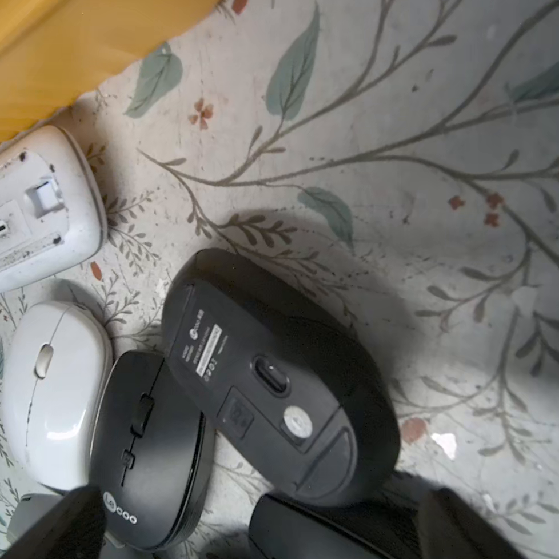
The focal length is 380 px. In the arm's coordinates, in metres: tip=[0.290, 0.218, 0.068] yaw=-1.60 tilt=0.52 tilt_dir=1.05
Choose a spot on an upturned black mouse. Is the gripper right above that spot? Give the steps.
Upturned black mouse: at (268, 379)
Going straight down, the gripper lands at: (311, 440)
Gap right in the image ≈ -0.016 m
Gap up in the image ≈ 0.015 m
Image right, in the arm's axes = (cos(yaw), sin(yaw)) = (cos(-1.60), sin(-1.60)) = (-0.029, -1.000)
Image up, in the arm's axes = (-sin(yaw), cos(yaw)) = (1.000, -0.029)
Move = gap right · image right + gap up · image up = -0.016 · (-0.029, -1.000) + 0.015 · (1.000, -0.029) = (0.015, 0.016) m
New position = tip + move = (0.290, 0.218) + (0.015, 0.016) = (0.305, 0.234) m
Length of the move = √(0.015² + 0.016²) = 0.022 m
Lined up (within 0.02 m)? 0.022 ≥ 0.02, so no
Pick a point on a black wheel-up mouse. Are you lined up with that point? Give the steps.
Black wheel-up mouse: at (148, 446)
Going straight down, the gripper lands at: (311, 440)
Gap right in the image ≈ -0.077 m
Gap up in the image ≈ -0.030 m
Image right, in the arm's axes = (cos(yaw), sin(yaw)) = (cos(-1.60), sin(-1.60)) = (-0.029, -1.000)
Image up, in the arm's axes = (-sin(yaw), cos(yaw)) = (1.000, -0.029)
Move = gap right · image right + gap up · image up = -0.077 · (-0.029, -1.000) + (-0.030) · (1.000, -0.029) = (-0.028, 0.078) m
New position = tip + move = (0.290, 0.218) + (-0.028, 0.078) = (0.262, 0.296) m
Length of the move = √((-0.028)² + 0.078²) = 0.083 m
Lined up (within 0.02 m)? 0.083 ≥ 0.02, so no
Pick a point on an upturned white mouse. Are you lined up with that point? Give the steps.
Upturned white mouse: at (18, 213)
Going straight down, the gripper lands at: (311, 440)
Gap right in the image ≈ -0.145 m
Gap up in the image ≈ 0.062 m
Image right, in the arm's axes = (cos(yaw), sin(yaw)) = (cos(-1.60), sin(-1.60)) = (-0.029, -1.000)
Image up, in the arm's axes = (-sin(yaw), cos(yaw)) = (1.000, -0.029)
Move = gap right · image right + gap up · image up = -0.145 · (-0.029, -1.000) + 0.062 · (1.000, -0.029) = (0.066, 0.143) m
New position = tip + move = (0.290, 0.218) + (0.066, 0.143) = (0.356, 0.361) m
Length of the move = √(0.066² + 0.143²) = 0.157 m
Lined up (within 0.02 m)? 0.157 ≥ 0.02, so no
